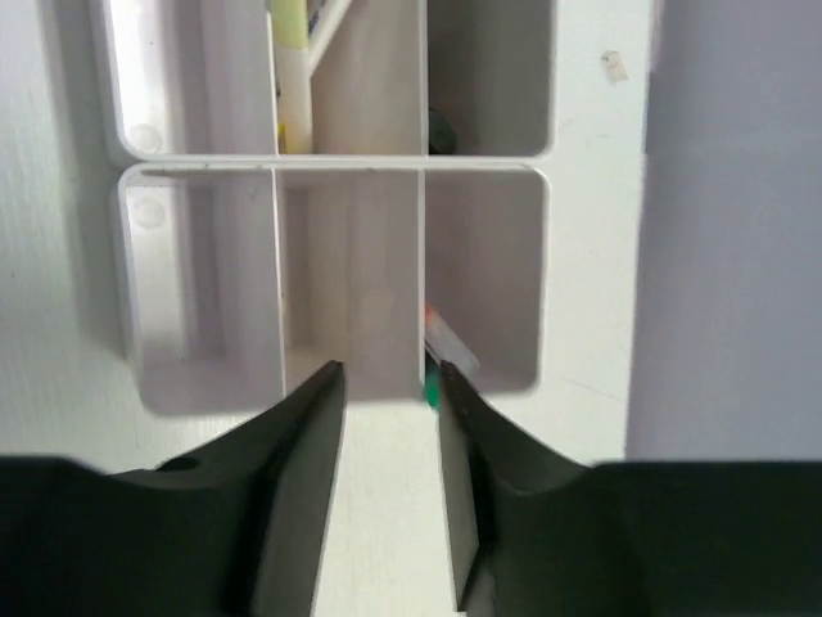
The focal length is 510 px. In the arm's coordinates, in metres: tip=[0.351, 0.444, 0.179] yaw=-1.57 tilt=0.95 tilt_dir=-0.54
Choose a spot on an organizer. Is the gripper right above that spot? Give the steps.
Organizer: at (272, 262)
Where the gripper would land: (234, 318)
Gap right in the picture ≈ -0.011 m, after correcting for the viewing angle (in raw pixels, the point is right of the landing spot)
Gap up in the picture ≈ 0.031 m
Picture right, in the arm's axes = (cos(yaw), sin(yaw)) = (cos(-1.57), sin(-1.57)) = (0.001, -1.000)
Picture up, in the arm's axes = (-sin(yaw), cos(yaw)) = (1.000, 0.001)
Move = gap right * picture right + gap up * picture up = -0.011 * (0.001, -1.000) + 0.031 * (1.000, 0.001) = (0.031, 0.011) m
Goal = tip + move = (0.351, 0.444) + (0.031, 0.011) = (0.382, 0.455) m
Distance to move = sqrt(0.031^2 + 0.011^2) = 0.033 m
Lined up (within 0.02 m)? 0.033 >= 0.02, so no
